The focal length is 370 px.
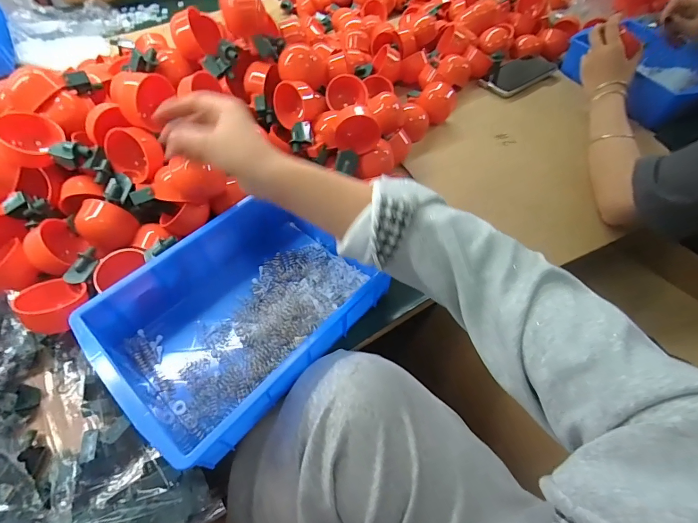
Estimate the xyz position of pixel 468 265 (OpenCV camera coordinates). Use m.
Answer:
(0.100, 0.003, 0.309)

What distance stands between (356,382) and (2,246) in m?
0.449

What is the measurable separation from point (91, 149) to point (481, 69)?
66.7 cm

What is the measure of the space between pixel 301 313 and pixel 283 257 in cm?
9.2

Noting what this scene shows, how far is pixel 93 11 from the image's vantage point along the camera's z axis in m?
0.903

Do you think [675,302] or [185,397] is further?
[675,302]

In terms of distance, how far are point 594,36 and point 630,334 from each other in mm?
660

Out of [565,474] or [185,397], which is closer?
[565,474]

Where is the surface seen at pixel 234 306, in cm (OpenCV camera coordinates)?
(-14.3, 5.7, 46.2)

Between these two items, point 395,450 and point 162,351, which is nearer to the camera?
point 395,450

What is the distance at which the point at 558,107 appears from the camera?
2.242 ft

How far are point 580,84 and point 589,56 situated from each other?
0.047 meters

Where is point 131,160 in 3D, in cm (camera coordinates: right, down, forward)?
(-26.8, -12.4, 45.5)

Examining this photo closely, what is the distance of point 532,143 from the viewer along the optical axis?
678 mm

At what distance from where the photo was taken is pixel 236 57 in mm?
522

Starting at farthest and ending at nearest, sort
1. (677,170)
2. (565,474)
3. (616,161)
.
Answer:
(677,170) → (616,161) → (565,474)

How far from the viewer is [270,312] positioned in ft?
1.449

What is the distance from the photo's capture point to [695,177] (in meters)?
0.582

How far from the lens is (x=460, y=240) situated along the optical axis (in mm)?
311

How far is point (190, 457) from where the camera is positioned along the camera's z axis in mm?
302

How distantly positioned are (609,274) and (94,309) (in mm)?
857

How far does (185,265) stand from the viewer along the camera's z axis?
0.444 metres

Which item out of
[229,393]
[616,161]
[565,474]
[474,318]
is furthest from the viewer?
[616,161]
